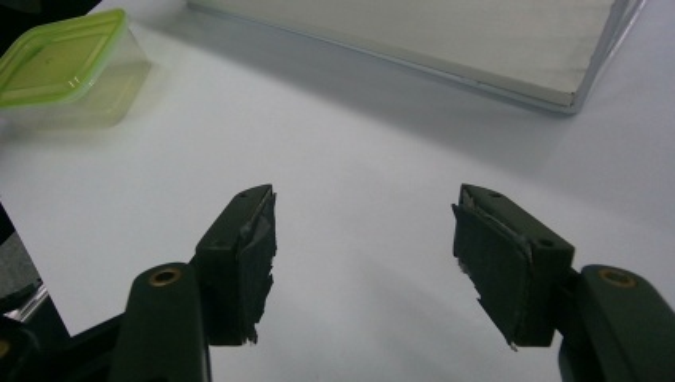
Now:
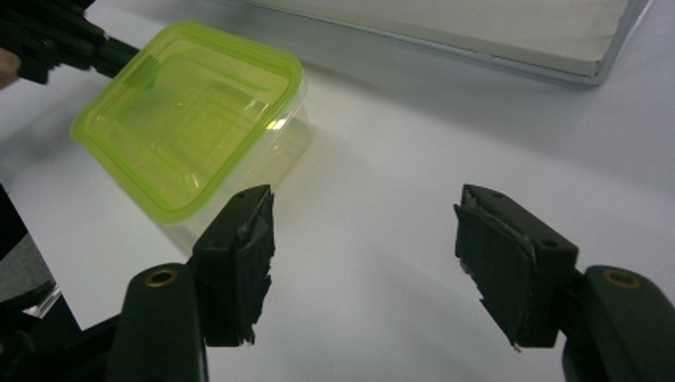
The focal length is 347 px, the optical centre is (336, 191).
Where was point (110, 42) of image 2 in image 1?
moved
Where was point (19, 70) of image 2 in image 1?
moved
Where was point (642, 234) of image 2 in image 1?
[607, 255]
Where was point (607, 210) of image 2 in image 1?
[577, 232]
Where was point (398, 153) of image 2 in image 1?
[387, 170]
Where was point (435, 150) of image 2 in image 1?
[421, 168]
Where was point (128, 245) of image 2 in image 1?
[119, 249]
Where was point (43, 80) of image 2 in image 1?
moved
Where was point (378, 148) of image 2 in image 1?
[367, 164]
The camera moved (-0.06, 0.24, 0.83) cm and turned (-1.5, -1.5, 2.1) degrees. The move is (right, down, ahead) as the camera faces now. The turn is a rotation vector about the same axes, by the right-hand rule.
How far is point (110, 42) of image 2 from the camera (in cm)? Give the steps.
In image 1: it moved, so can't triangulate
Depth ~ 25.6 cm
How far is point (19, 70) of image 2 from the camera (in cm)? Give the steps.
In image 1: it moved, so can't triangulate
Depth ~ 22.7 cm
